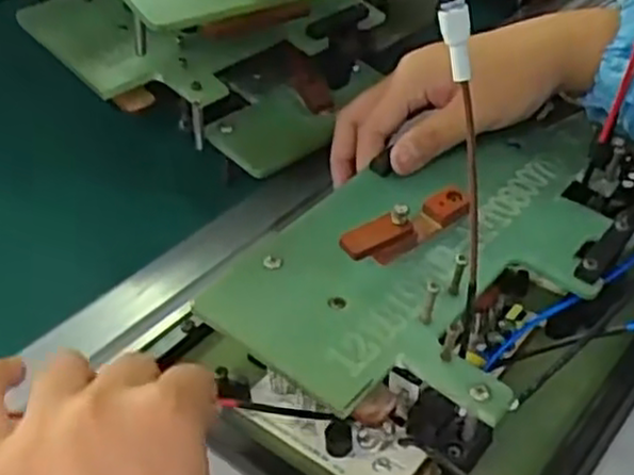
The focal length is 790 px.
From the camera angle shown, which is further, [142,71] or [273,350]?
[142,71]

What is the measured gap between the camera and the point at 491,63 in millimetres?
385

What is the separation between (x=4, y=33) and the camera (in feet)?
1.830

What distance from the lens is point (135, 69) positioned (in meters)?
0.432

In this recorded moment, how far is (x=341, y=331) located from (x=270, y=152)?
166mm

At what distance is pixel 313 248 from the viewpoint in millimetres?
364

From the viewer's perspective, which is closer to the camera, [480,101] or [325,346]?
[325,346]

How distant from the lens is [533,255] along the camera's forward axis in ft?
1.221

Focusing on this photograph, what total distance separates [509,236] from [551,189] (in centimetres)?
4.5

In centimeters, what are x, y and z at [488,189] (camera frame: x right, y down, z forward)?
(8.8, -2.5, 40.1)

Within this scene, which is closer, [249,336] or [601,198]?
[249,336]

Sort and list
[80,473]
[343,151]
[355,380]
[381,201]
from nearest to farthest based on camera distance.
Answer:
[80,473]
[355,380]
[381,201]
[343,151]

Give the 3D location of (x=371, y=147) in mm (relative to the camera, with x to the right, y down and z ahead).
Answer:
(29, -48, 417)

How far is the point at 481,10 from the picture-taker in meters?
0.716

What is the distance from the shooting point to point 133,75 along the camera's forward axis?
0.432 meters

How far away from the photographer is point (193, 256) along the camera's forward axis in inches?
17.34

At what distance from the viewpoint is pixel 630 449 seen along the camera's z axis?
324 mm

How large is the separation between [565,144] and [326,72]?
0.522ft

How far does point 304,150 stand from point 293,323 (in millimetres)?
168

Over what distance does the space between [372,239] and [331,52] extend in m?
0.184

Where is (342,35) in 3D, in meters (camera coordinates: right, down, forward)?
(0.016, -0.125, 0.487)

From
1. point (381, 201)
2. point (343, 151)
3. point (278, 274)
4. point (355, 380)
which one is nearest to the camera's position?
point (355, 380)
